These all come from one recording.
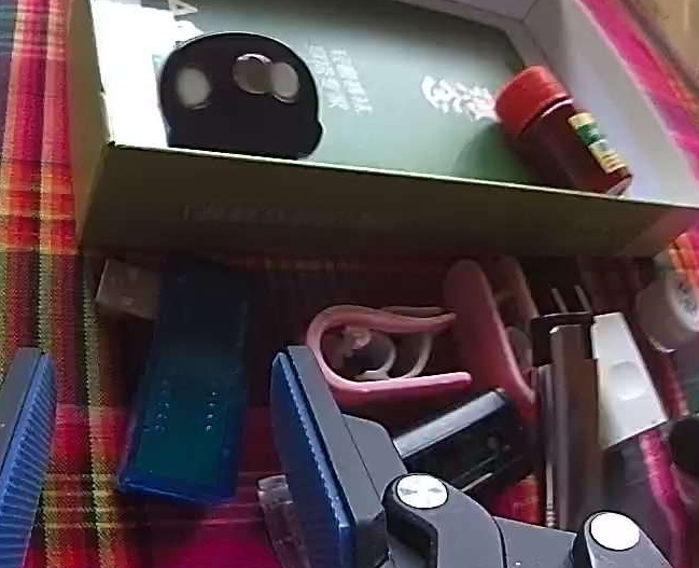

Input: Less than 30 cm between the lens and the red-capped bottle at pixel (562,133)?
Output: yes
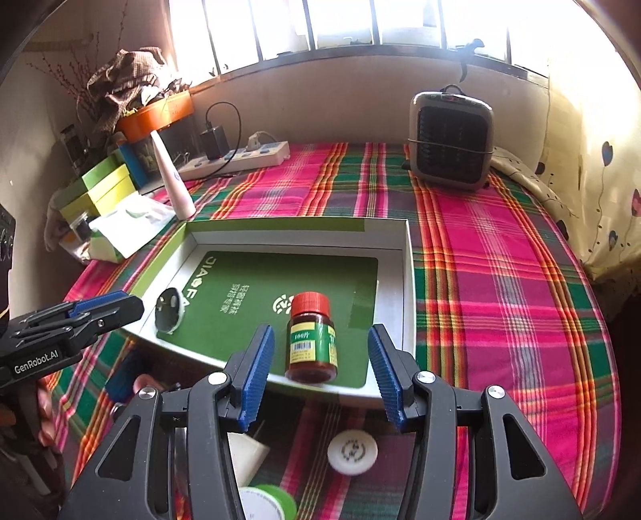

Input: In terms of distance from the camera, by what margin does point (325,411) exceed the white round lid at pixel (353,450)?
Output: 3.4 cm
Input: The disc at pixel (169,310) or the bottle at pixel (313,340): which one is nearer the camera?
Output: the bottle
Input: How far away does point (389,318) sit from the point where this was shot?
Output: 17.6 cm
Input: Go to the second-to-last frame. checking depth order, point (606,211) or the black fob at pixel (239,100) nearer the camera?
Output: the black fob at pixel (239,100)
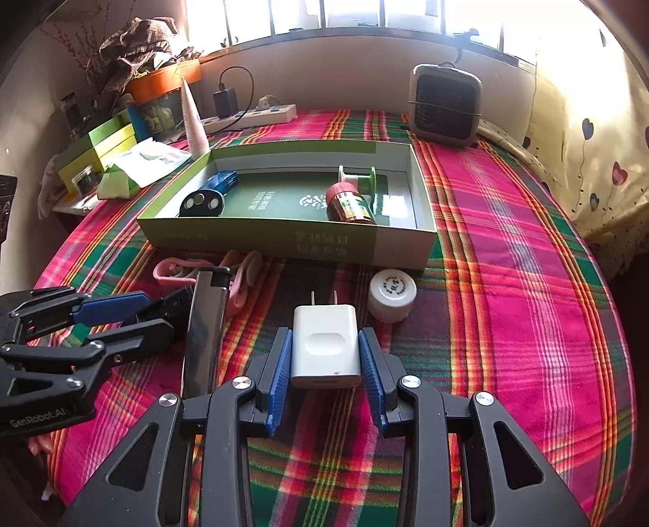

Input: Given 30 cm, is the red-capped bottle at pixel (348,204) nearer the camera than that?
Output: yes
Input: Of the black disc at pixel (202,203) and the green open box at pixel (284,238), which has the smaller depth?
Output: the green open box
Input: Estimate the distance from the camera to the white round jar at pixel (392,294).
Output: 13.1 cm
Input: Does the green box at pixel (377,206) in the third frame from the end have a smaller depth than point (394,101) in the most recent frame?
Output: yes
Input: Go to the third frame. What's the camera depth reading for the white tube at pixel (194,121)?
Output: 29.0 cm
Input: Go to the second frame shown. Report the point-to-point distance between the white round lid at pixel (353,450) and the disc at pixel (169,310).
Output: 17.6 cm
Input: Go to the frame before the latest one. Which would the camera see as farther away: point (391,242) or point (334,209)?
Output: point (334,209)
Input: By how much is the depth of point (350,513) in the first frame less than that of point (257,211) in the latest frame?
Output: 13.8 cm
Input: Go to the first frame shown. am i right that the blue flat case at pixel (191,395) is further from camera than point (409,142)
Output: no
